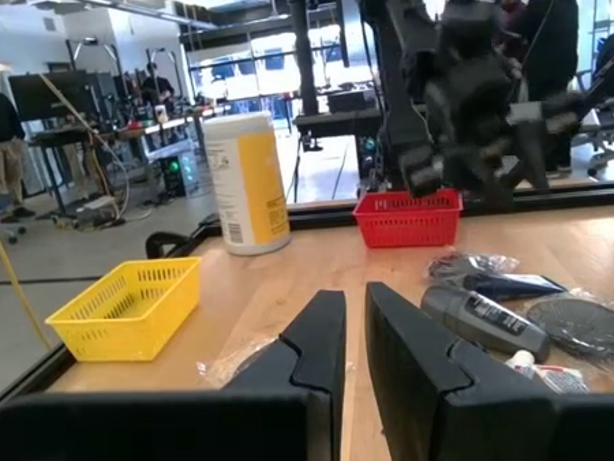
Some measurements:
> Does the end effector need a leftward or rightward shift to align with the yellow tray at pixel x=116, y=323?
Left
> What is the forward (approach-axis) distance from the jaw tips to the yellow tray? Measure in cm. Say it as you would aloud.
Twenty-seven centimetres
> Before grasping, in my camera's picture, do I need to go up or down to point straight at the yellow tray?
Down
